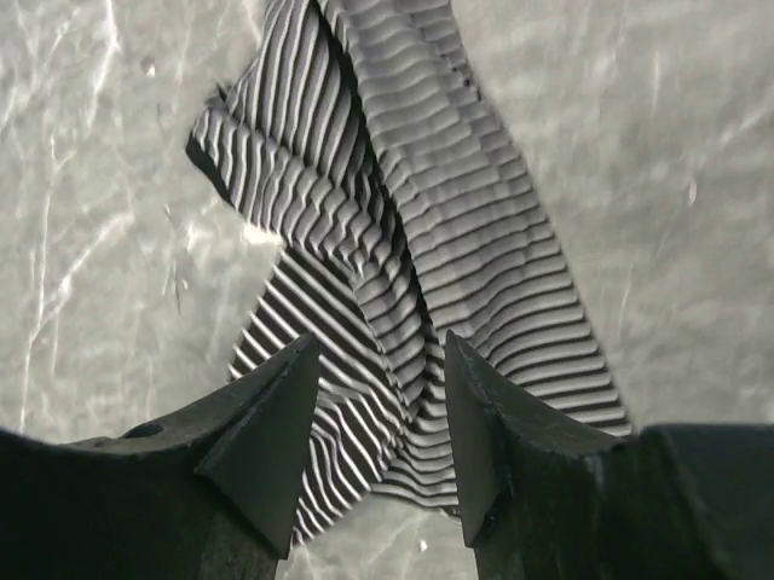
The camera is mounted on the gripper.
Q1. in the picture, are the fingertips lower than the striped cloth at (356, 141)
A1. Yes.

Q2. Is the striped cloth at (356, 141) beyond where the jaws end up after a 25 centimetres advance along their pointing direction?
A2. No.

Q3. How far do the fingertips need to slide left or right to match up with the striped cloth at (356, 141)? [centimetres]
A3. 2.0 left

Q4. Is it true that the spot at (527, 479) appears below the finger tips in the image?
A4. Yes.

